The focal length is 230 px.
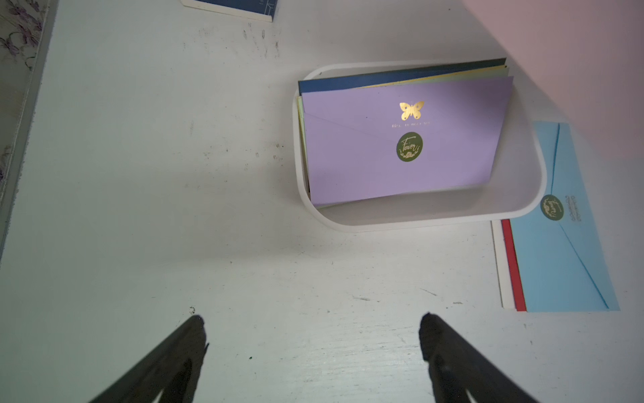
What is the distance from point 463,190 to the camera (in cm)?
27.7

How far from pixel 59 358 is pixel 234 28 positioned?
40.4cm

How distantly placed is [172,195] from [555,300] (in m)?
0.451

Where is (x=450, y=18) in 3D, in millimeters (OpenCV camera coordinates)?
(199, -254, 339)

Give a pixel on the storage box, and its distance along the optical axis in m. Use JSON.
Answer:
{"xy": [418, 223], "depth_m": 0.230}

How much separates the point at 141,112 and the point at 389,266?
0.348 m

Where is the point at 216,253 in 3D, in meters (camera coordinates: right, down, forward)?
(-0.113, 0.057, 0.249)

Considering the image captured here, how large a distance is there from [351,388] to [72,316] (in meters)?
0.292

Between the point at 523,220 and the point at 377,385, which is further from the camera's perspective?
the point at 523,220

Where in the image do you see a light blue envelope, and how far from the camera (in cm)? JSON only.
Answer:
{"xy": [565, 257], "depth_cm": 26.8}

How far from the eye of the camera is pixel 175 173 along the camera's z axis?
0.266 m

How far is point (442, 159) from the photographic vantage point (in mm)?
247

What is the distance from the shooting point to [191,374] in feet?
0.275

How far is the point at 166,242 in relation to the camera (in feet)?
0.817

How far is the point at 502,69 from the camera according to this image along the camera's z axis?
22.8cm

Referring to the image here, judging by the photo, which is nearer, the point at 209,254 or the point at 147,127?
the point at 209,254

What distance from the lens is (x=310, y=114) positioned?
212mm

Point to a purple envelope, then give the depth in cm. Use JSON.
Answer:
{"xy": [382, 167], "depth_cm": 24.0}

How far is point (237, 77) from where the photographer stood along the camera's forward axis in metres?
0.298

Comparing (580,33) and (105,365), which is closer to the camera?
(105,365)
